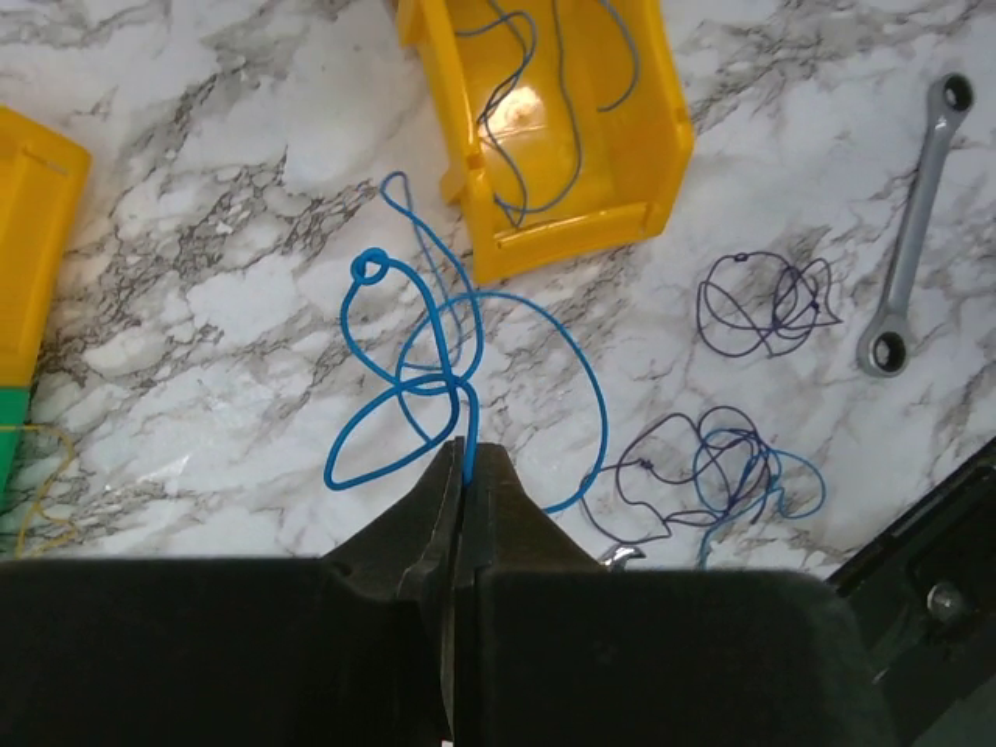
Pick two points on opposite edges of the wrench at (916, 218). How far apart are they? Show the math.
True size ≈ 23.2 cm
Opposite edges: (876, 376), (953, 73)
Size in pixels = √((953 - 876)² + (376 - 73)²) = 313 px
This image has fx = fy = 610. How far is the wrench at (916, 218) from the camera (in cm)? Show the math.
Depth = focal length · true size / size in pixels = 610 · 23.2 / 313 = 45.2 cm
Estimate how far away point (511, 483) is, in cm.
11.3
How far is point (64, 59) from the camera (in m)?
0.317
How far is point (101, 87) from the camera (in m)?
0.320
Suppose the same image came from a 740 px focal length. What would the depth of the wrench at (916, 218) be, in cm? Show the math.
Depth = focal length · true size / size in pixels = 740 · 23.2 / 313 = 54.8 cm
